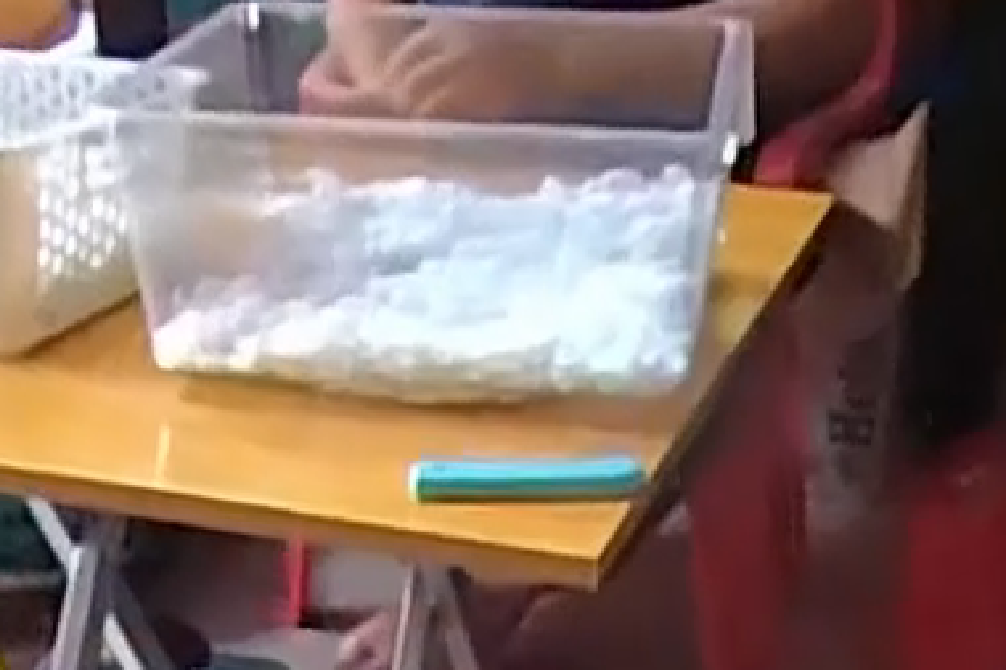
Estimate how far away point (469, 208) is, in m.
0.951
